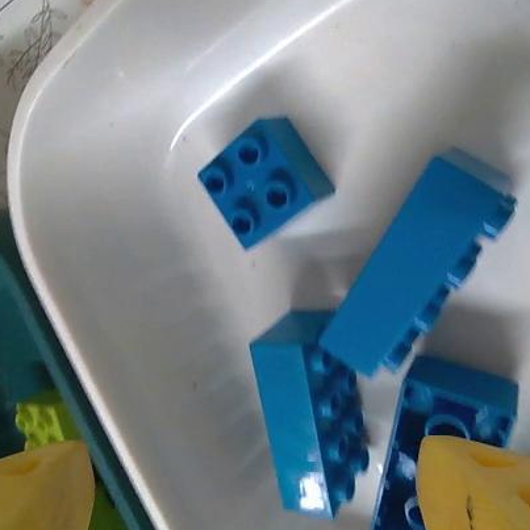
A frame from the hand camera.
Q: Pretend the robot grabs the small blue brick at x=311, y=399 and brings it to the white dish at x=397, y=57. Does the gripper carry it left or right in the frame?
A: right
Q: Is the white dish at x=397, y=57 positioned on the right or on the left of the blue lego at x=266, y=178, as seen in the image?
A: right
Q: With the small blue brick at x=311, y=399 as the fixed target, is the white dish at x=397, y=57 moved down or up in the image?
A: down
